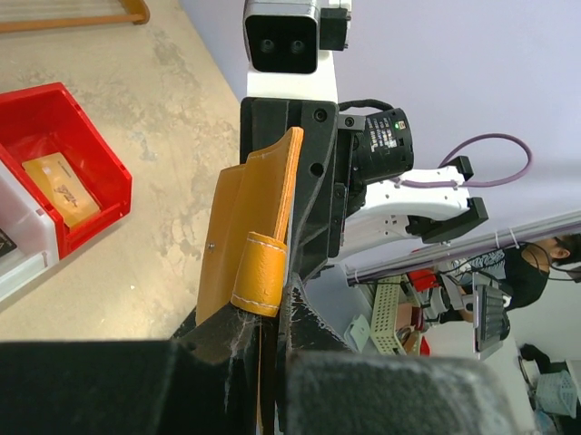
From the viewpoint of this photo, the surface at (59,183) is forty-six centimetres away.
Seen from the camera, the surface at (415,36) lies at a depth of seventy-three centimetres.
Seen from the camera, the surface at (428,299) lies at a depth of one hundred fifty-seven centimetres.
